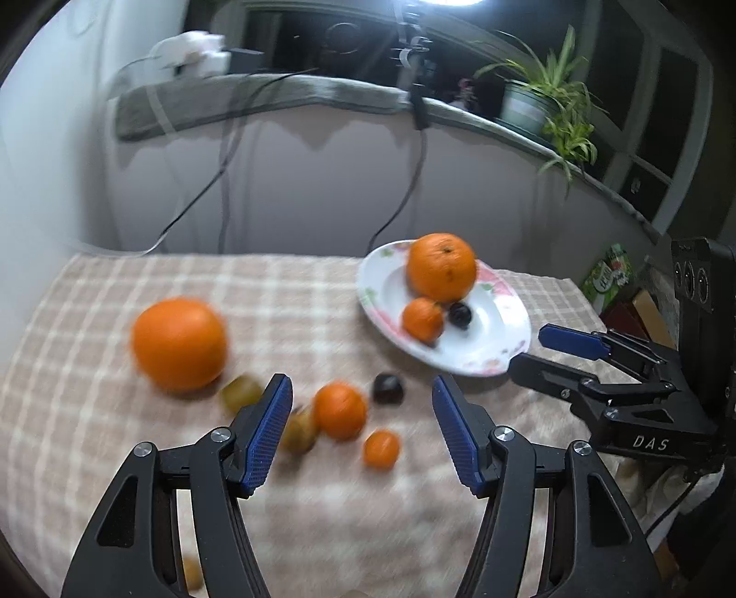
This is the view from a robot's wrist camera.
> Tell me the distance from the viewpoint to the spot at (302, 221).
About 43.1 cm.
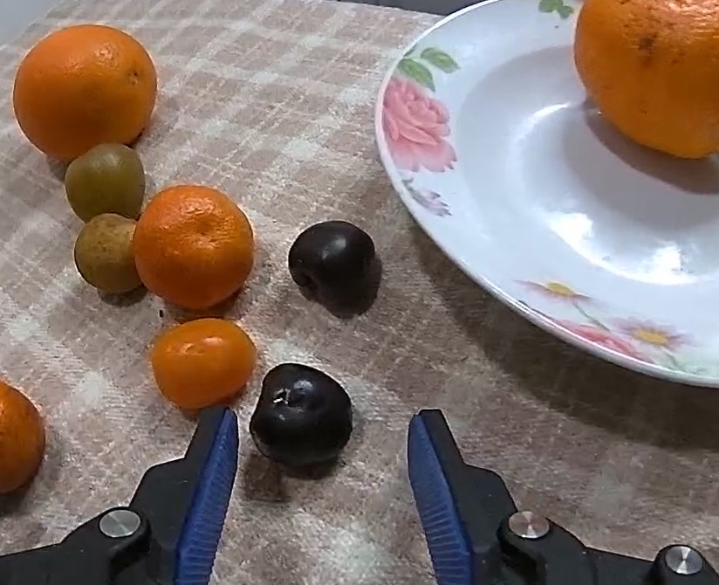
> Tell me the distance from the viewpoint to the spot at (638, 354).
About 10.0 cm.
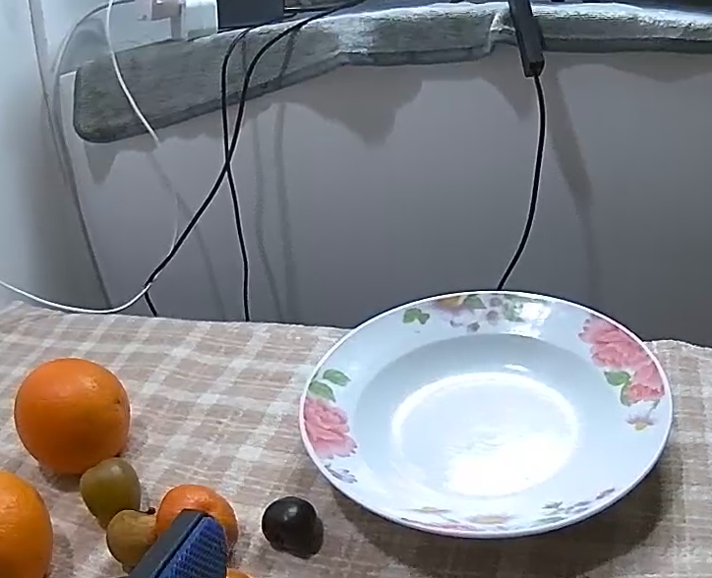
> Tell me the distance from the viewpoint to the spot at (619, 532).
About 22.5 cm.
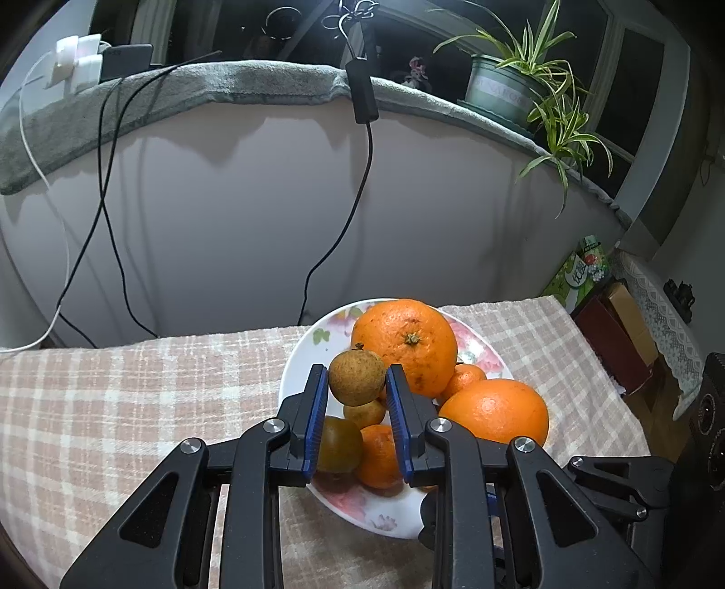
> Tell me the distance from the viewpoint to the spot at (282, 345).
About 21.2 cm.
